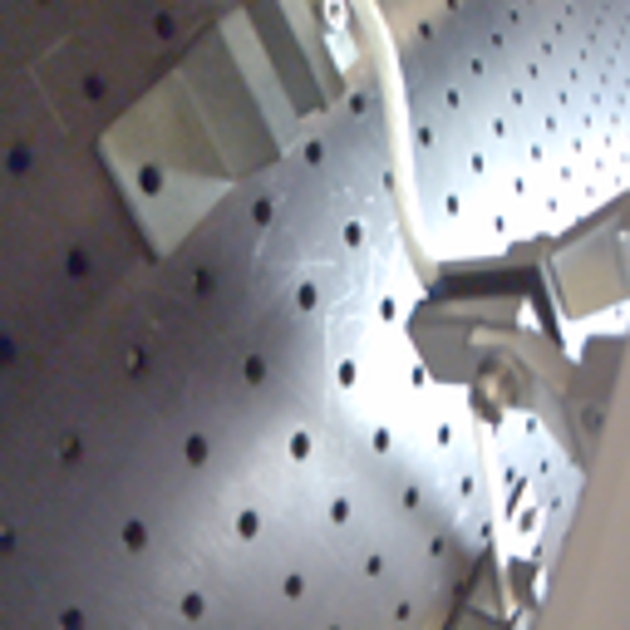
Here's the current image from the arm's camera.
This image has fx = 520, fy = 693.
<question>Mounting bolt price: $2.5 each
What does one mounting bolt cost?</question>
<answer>$2.5</answer>
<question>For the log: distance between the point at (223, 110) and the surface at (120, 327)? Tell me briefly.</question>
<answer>~4.8 centimetres</answer>
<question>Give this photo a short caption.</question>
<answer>Metal hardware over a perforated work surface</answer>
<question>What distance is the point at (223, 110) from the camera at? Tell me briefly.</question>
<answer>12.4 centimetres, roughly.</answer>
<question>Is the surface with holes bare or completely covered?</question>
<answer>It is mostly bare, with a few parts on or above it.</answer>
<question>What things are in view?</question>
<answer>Perforated metal surface, metal bracket, pale cable, grey mechanical parts</answer>
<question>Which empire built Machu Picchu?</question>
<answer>The Inca Empire built Machu Picchu in the 15th century.</answer>
